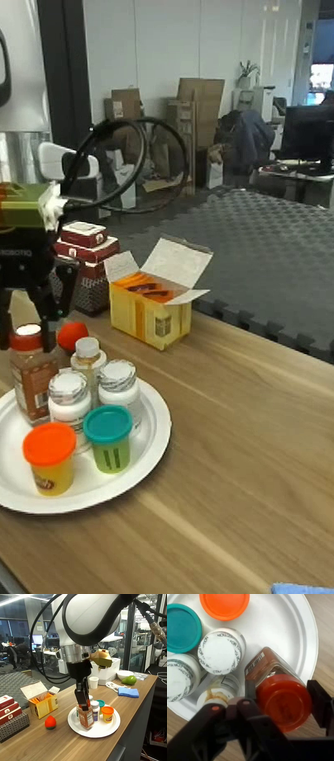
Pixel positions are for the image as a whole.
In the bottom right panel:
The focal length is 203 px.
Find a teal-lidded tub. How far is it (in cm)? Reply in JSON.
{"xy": [177, 628], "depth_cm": 21.0}
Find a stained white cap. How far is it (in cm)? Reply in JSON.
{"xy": [220, 689], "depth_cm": 20.2}
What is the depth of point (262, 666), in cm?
18.3
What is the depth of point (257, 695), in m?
0.15
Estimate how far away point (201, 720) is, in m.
0.11
